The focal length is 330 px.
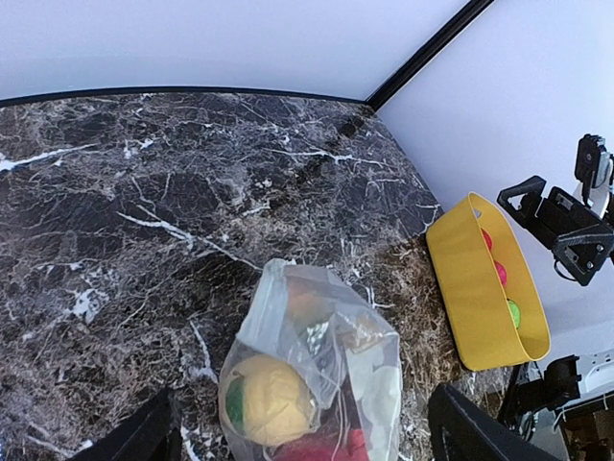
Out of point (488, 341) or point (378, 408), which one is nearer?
point (378, 408)

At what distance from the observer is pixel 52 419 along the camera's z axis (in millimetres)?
166

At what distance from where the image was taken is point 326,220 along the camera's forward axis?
446 mm

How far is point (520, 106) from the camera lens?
0.588m

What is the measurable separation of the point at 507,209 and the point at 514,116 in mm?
439

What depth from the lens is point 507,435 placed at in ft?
0.185

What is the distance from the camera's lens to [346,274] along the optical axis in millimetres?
416

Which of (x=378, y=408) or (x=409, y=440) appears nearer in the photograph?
(x=378, y=408)

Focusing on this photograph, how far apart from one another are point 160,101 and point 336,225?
289 mm

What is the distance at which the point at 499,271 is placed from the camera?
1.823 feet

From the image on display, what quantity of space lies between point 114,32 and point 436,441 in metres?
0.441

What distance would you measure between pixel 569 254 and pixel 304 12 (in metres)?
0.483

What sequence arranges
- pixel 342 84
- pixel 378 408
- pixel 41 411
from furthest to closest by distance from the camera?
pixel 342 84 > pixel 41 411 > pixel 378 408

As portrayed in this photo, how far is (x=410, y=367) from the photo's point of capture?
398 mm

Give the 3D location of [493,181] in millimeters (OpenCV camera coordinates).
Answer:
(459, -120, 677)

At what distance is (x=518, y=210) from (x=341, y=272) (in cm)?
24.0

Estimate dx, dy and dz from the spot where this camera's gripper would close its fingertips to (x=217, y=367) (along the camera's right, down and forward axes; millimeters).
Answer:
(-74, 64, 174)

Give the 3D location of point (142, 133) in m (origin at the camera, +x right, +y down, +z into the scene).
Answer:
(-0.180, -0.114, 0.339)

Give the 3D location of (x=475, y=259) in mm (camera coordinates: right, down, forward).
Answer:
(276, 43, 464)

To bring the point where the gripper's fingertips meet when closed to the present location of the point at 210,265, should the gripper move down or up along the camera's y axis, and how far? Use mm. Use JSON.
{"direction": "up", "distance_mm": 21}

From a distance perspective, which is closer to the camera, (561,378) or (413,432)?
(413,432)

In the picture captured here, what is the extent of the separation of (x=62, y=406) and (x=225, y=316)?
0.551 ft

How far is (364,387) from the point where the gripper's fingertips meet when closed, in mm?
58

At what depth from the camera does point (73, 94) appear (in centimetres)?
30.5

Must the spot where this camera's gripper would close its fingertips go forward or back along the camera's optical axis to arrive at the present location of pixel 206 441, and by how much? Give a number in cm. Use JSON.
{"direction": "forward", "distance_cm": 13.3}

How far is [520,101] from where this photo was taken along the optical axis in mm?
584

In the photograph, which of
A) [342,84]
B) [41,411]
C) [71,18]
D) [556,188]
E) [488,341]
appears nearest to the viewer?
[41,411]
